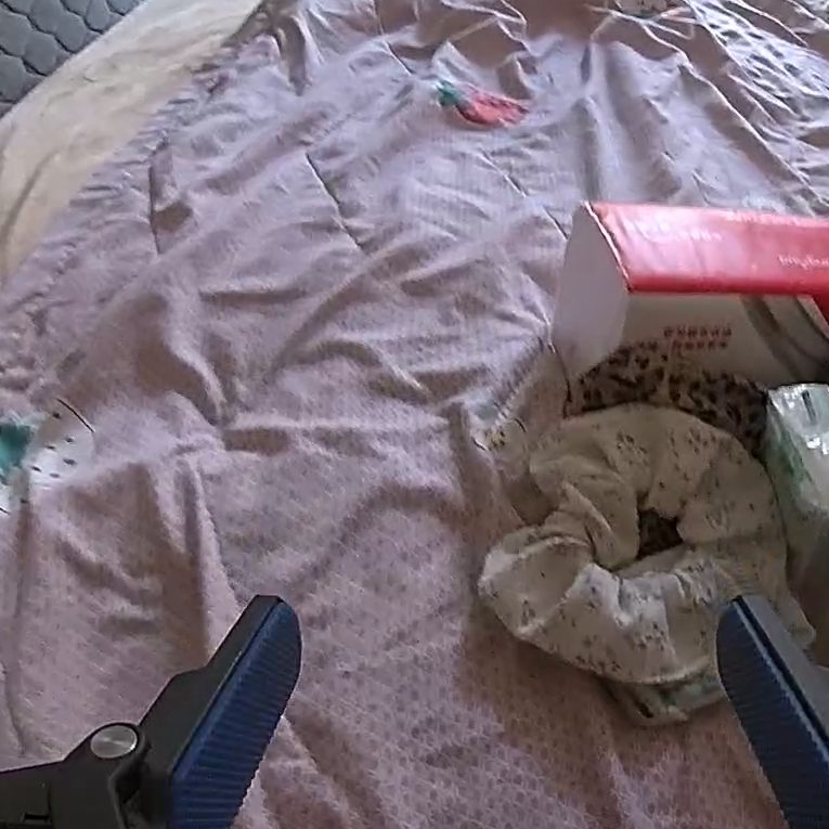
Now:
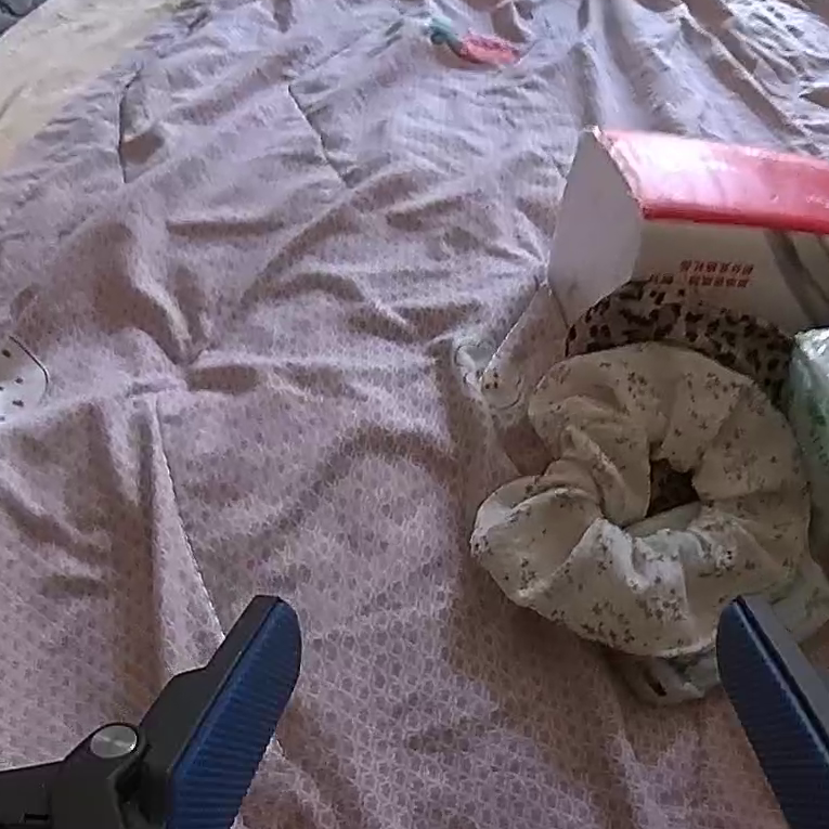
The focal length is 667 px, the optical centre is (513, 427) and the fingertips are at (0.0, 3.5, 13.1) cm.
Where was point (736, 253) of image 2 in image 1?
[714, 318]
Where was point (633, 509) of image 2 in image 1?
[623, 554]
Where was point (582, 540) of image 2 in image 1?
[574, 583]
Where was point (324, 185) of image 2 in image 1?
[343, 254]
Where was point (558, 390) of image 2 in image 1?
[555, 449]
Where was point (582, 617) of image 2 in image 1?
[575, 649]
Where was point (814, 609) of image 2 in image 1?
[795, 636]
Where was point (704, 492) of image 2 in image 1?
[687, 537]
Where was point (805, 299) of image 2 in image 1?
[783, 355]
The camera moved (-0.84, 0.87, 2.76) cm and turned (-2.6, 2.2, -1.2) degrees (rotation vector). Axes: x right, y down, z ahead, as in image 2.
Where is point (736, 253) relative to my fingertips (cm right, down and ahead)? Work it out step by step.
Same point in image 1: (714, 318)
Lens distortion: too large to triangulate
Estimated depth ≈ 20.9 cm
Right of the camera ≈ 7.4 cm
Down from the camera ≈ -5.8 cm
Offset = (right, down, depth) - fingertips = (7.4, -5.8, 20.9) - (0.0, 3.5, 13.1) = (7.4, -9.3, 7.8) cm
Between the fingers? no
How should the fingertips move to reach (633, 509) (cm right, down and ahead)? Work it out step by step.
Same point in image 1: (623, 554)
Lens distortion: small
With the camera's turn undone = (623, 554) rotated by (2.6, -2.2, 1.2) degrees = (594, 524)
Shift in x = 594 - 633 = -39 px
Pixels from centre = 594 - 513 = 81 px
Depth = (focal length · move right - pixels from centre · move ahead) / shift = (667 · (-0.84) - 81 · 2.76) / (-39) = (-560.28 - 223.56) / (-39) = -783.84 / (-39) = 20.1 cm
Right of the camera = (x - centre x) · depth / focal length = (633 - 513) · 20.1 / 667 = 3.6 cm
Down from the camera = (y - centre y) · depth / focal length = (509 - 427) · 20.1 / 667 = 2.5 cm
Offset = (right, down, depth) - fingertips = (3.6, 2.5, 20.1) - (0.0, 3.5, 13.1) = (3.6, -1.0, 7.0) cm
Between the fingers? no
